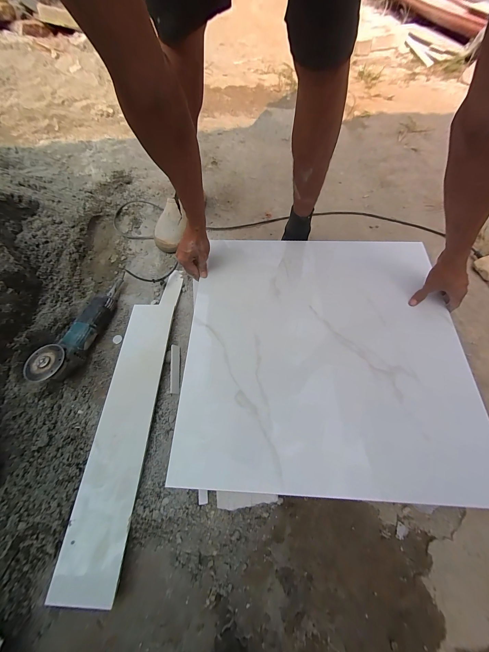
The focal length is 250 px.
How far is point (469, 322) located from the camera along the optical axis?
25.77 inches

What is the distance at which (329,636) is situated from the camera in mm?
399

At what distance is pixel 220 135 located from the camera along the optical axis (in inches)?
43.54

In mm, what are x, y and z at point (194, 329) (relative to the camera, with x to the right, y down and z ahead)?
(-115, 8, 570)

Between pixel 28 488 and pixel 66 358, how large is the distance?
0.877 feet

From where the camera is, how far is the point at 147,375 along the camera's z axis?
588 mm

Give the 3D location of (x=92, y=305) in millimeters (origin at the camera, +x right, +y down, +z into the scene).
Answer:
(-406, -54, 662)

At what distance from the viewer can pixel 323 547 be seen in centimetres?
45.0

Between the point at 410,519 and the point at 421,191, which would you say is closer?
the point at 410,519

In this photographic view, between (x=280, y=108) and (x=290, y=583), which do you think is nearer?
(x=290, y=583)

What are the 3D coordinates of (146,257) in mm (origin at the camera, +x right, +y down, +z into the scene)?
(-316, -222, 802)

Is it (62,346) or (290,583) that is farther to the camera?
(62,346)

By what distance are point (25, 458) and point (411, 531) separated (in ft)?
2.585

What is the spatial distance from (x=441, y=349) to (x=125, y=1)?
70.8 centimetres

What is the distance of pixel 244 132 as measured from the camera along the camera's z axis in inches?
43.76

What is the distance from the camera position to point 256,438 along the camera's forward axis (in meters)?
0.471

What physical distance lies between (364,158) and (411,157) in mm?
171

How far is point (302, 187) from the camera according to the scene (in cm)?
57.1

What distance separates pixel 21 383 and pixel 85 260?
40.3 cm

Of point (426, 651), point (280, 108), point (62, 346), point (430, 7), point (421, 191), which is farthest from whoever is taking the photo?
point (430, 7)

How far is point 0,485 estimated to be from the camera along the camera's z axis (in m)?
0.493

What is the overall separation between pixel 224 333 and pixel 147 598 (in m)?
0.496

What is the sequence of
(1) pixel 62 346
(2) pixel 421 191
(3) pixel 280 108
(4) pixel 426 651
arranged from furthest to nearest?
1. (3) pixel 280 108
2. (2) pixel 421 191
3. (1) pixel 62 346
4. (4) pixel 426 651
